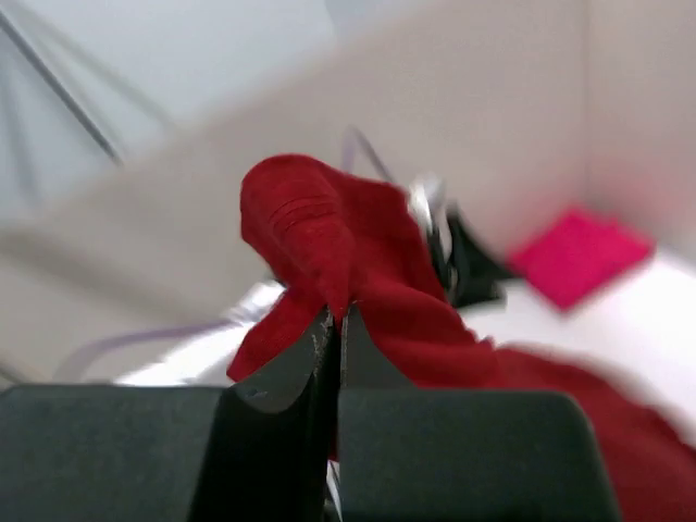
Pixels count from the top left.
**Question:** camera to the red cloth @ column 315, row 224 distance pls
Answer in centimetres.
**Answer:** about 15.7 cm

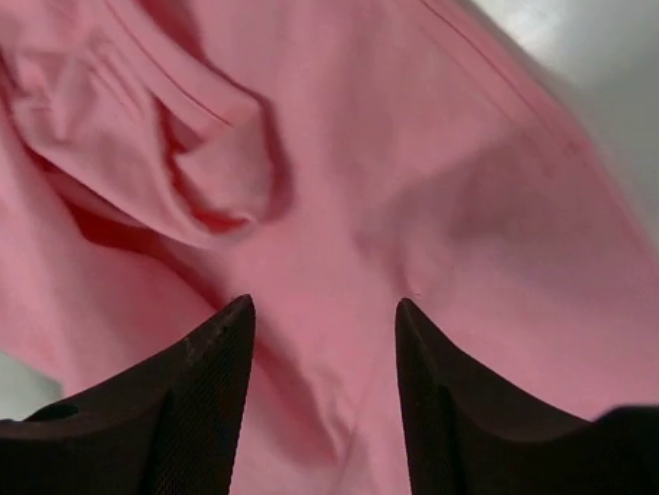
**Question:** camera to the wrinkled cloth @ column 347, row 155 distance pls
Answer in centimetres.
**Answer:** about 17.8 cm

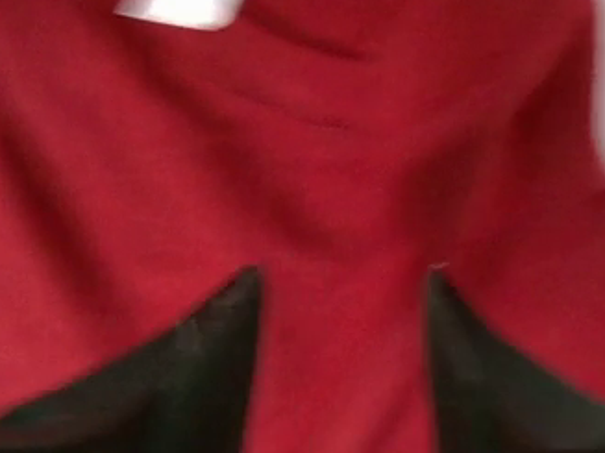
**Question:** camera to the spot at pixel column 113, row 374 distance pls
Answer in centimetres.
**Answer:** about 9.6 cm

